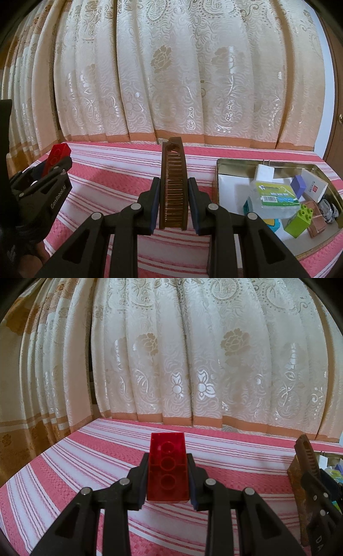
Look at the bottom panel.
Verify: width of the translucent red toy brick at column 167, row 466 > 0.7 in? Yep.
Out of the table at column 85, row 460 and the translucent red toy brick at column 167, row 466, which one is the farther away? The table.
